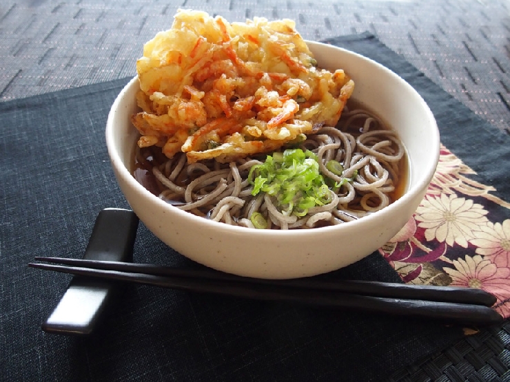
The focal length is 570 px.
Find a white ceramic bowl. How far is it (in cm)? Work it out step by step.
Pixel: (291, 243)
Edges: (145, 224), (437, 149)
Apparent size = sqrt((437 - 145)**2 + (224 - 149)**2) = 301 px
True size ~ 13.8 cm
Depth = focal length * true size / apparent size = 570 * 13.8 / 301 = 26.1 cm
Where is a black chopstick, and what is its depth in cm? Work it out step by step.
Pixel: (294, 296)
Edges: (29, 265), (501, 320)
Apparent size = sqrt((501 - 29)**2 + (320 - 265)**2) = 475 px
True size ~ 22.4 cm
Depth = focal length * true size / apparent size = 570 * 22.4 / 475 = 26.9 cm
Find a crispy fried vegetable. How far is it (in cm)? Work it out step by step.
Pixel: (233, 89)
Edges: (140, 91), (353, 87)
Apparent size = sqrt((353 - 140)**2 + (91 - 87)**2) = 213 px
True size ~ 12.0 cm
Depth = focal length * true size / apparent size = 570 * 12.0 / 213 = 32.1 cm
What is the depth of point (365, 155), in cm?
34.8
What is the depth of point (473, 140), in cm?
39.9
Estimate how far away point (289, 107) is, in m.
0.321
